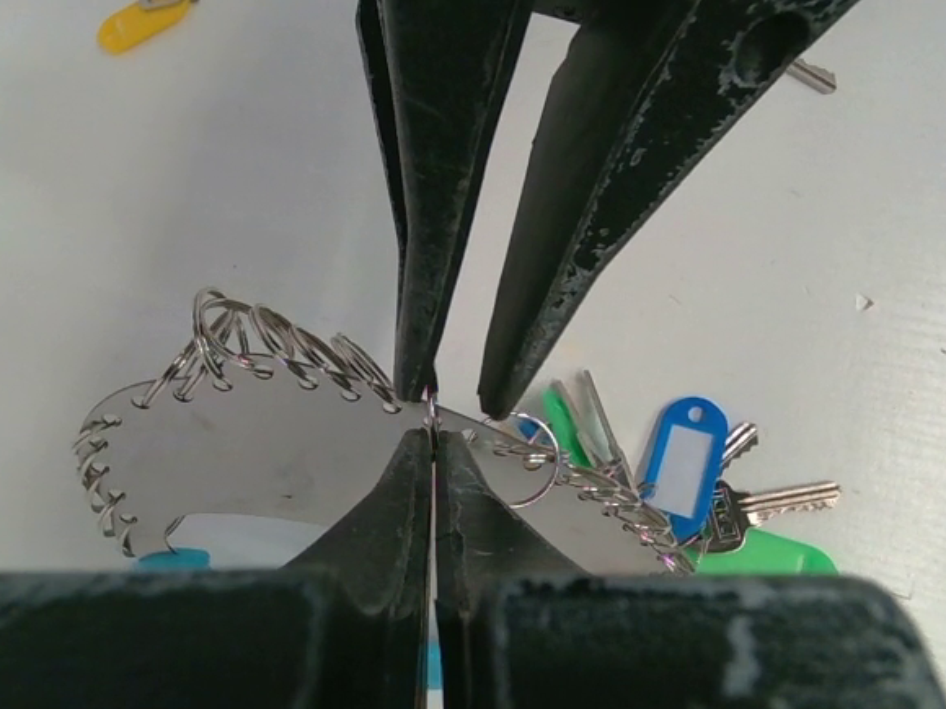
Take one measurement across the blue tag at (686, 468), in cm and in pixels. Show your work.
Physical size ≈ 2.2 cm
Edge pixels: (652, 458), (717, 477)
Size in the image = √((717 - 652)² + (477 - 458)²) = 68 px
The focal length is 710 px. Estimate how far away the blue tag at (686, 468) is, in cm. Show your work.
Distance = focal length · physical size / size in the image = 710 · 2.2 / 68 = 23.0 cm
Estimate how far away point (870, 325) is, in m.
0.236
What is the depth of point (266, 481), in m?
0.170
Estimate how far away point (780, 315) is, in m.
0.242
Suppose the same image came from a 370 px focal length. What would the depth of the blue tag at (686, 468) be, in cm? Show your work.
Distance = focal length · physical size / size in the image = 370 · 2.2 / 68 = 12.0 cm
